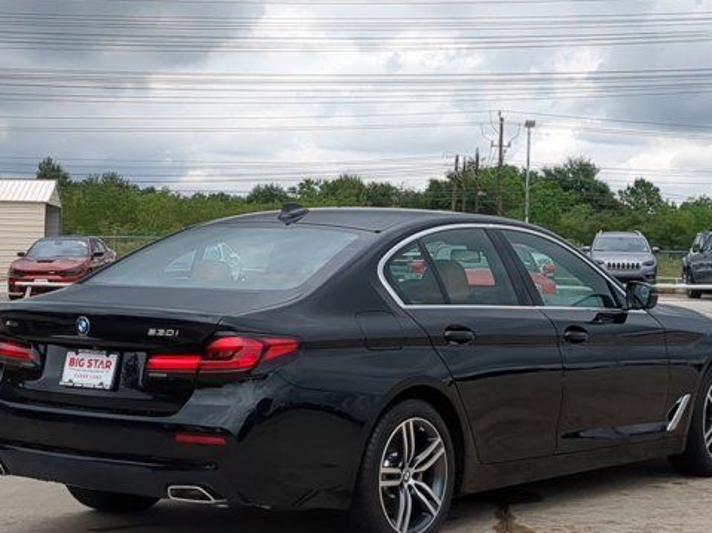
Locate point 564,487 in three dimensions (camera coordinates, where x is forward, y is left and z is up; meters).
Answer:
(7.74, -1.22, -1.30)

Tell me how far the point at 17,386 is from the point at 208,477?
3.77 feet

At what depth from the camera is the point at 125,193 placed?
240 ft

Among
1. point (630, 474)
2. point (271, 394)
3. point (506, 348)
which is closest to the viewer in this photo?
point (271, 394)

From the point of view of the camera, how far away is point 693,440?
795cm

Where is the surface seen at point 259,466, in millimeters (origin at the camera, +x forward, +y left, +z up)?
(5393, 394, -818)

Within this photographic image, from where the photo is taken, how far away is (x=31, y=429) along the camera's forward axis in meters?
5.83

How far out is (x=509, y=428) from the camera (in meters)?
6.55

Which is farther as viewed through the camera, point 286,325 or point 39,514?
point 39,514

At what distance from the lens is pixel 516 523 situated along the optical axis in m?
6.72

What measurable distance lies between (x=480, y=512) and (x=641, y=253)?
27266 millimetres

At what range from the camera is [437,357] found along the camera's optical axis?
20.2ft

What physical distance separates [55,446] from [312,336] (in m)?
1.24

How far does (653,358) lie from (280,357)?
9.56ft

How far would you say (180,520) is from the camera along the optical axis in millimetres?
6826

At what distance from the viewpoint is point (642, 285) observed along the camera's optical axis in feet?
25.4

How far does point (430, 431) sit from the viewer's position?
6.11 m

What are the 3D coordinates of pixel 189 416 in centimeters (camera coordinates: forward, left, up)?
(543, 68, -62)

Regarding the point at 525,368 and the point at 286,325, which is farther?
the point at 525,368

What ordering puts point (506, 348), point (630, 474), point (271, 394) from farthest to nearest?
point (630, 474), point (506, 348), point (271, 394)

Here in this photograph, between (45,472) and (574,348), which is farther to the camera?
(574,348)

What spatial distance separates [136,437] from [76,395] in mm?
392

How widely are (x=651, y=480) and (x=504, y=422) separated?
1.91 meters
